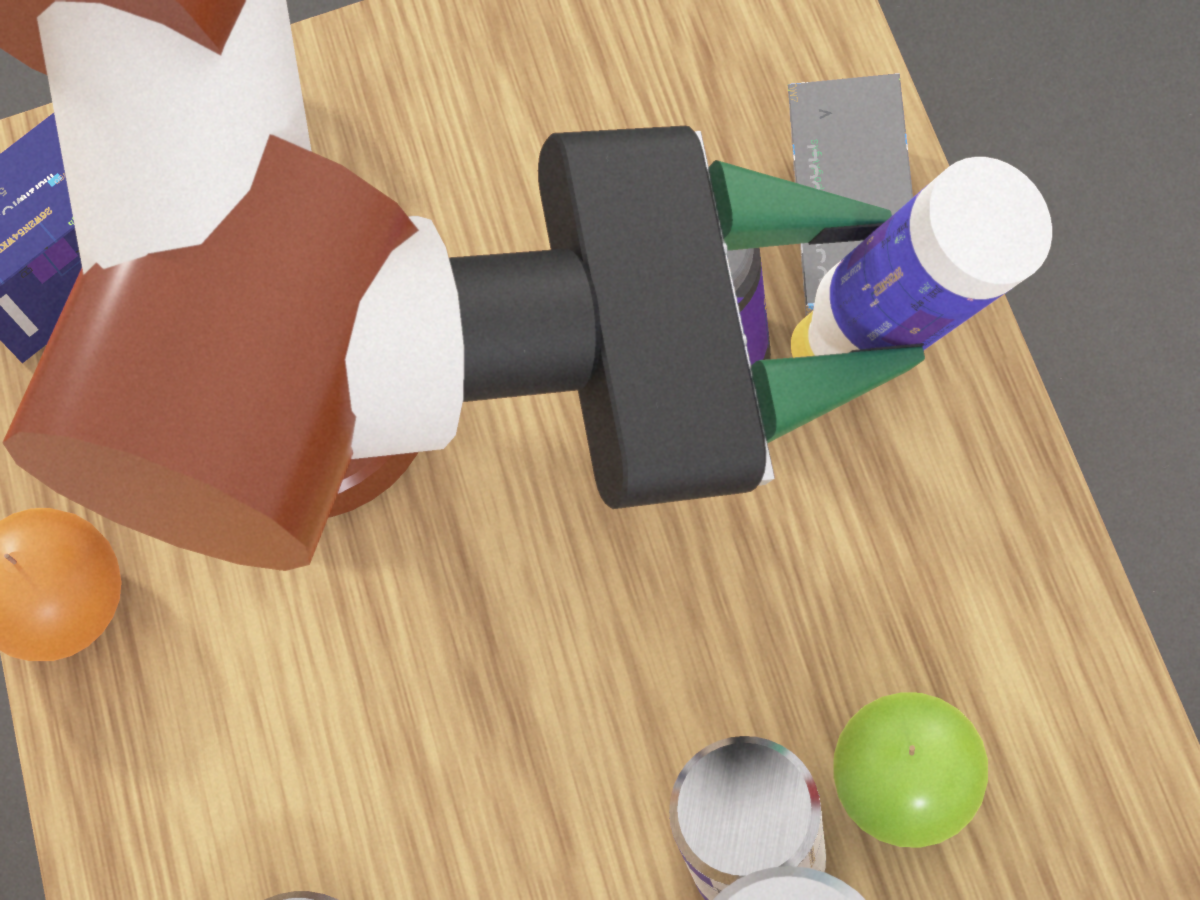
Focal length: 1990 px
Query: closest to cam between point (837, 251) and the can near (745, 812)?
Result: The can near (745, 812).
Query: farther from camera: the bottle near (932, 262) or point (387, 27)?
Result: Point (387, 27).
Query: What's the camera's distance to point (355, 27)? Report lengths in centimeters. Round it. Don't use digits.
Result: One hundred nineteen centimetres.
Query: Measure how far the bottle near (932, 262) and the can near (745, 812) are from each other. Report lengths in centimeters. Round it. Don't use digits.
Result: Thirty centimetres.
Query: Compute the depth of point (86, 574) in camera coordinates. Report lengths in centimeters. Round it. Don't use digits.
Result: One hundred one centimetres.
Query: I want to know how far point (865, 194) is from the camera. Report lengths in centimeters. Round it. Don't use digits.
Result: One hundred one centimetres.
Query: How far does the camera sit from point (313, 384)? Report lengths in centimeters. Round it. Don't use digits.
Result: Sixty-one centimetres.
